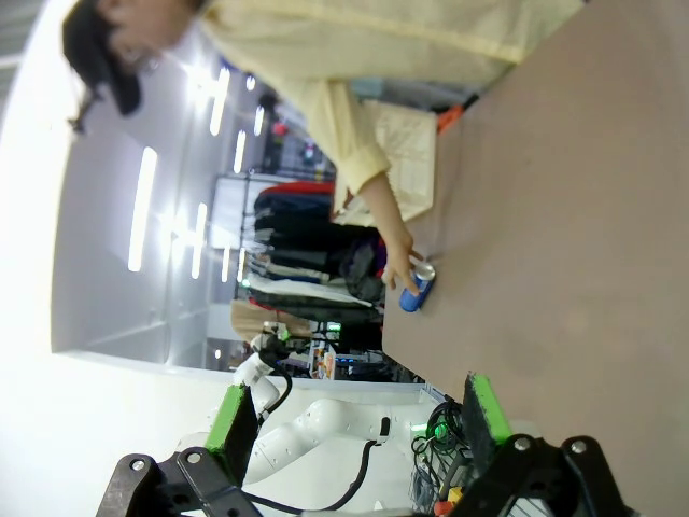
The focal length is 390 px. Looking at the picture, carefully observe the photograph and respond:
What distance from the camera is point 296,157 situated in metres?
4.233

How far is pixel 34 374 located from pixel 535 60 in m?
2.430

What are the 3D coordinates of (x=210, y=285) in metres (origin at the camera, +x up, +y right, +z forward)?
(-0.202, -1.496, 4.013)

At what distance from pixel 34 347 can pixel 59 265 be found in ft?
1.688

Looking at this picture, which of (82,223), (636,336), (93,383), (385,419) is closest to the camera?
(636,336)

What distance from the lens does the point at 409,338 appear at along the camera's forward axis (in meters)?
0.997

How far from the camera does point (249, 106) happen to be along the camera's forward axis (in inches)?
166.85

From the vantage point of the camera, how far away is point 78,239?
208.9 cm

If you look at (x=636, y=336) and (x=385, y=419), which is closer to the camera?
(x=636, y=336)

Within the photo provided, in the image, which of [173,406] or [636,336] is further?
[173,406]

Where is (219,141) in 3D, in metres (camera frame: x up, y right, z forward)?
(1.423, -1.488, 4.129)

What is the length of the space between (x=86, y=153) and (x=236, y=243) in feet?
6.795

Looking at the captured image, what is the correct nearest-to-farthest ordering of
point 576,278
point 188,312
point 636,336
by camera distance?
point 636,336
point 576,278
point 188,312

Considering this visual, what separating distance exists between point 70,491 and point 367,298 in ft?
6.419

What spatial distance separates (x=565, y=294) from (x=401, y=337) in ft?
2.241

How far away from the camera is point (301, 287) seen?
6.363 ft

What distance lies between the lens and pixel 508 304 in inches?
22.35

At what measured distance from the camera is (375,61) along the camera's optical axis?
0.627 meters

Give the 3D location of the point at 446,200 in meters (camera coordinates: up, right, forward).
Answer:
(0.149, 0.216, 0.854)

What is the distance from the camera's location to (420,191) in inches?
35.72

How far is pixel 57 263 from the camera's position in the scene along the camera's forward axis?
188.0 centimetres

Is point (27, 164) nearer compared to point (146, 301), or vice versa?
point (27, 164)

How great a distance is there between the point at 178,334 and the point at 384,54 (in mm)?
3421
